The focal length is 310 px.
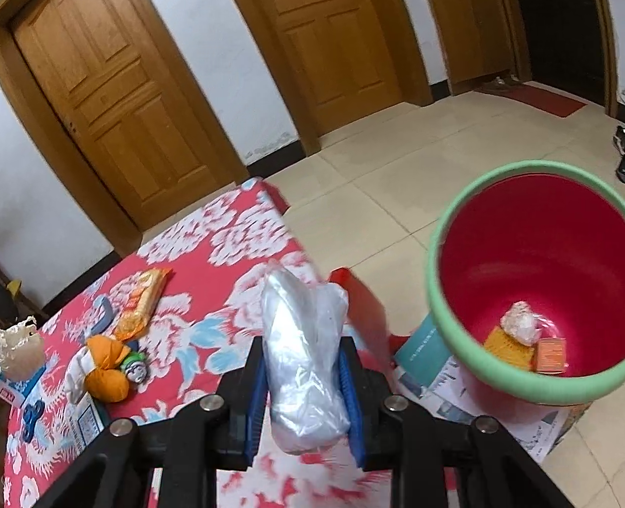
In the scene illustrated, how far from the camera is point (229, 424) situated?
7.0 centimetres

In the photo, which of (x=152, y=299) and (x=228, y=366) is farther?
(x=152, y=299)

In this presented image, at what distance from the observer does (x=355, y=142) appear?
1719 millimetres

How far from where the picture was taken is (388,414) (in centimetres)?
7.2

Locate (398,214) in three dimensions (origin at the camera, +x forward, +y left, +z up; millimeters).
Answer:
(1139, -330, 154)

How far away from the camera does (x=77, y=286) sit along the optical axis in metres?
1.71

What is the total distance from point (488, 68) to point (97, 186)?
288.4cm

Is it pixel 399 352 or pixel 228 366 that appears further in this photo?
pixel 399 352

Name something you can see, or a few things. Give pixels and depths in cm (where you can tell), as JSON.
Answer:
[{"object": "worktop", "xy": [220, 241], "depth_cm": 35.7}, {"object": "red bin", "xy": [545, 280], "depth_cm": 34.2}, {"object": "clear crumpled plastic bag", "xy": [305, 370]}]

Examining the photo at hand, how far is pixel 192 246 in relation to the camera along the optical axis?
0.38m

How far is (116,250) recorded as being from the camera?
1.68m

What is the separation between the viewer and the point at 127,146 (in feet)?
5.21

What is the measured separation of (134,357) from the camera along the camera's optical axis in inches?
9.46

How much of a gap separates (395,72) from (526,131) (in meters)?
1.02

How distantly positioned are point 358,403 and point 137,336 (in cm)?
29.6

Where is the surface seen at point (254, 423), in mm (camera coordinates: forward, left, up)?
(74, 16, -46)

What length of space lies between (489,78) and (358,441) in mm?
2595

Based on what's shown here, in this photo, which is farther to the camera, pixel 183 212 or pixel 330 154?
pixel 183 212
